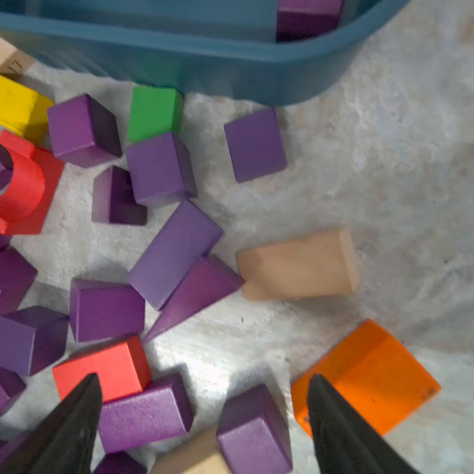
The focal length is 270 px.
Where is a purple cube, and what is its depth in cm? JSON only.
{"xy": [254, 427], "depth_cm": 13.7}
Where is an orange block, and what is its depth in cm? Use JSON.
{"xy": [369, 377], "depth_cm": 12.5}
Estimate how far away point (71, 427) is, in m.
0.074
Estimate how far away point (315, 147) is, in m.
0.155
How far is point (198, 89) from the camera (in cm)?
15.4
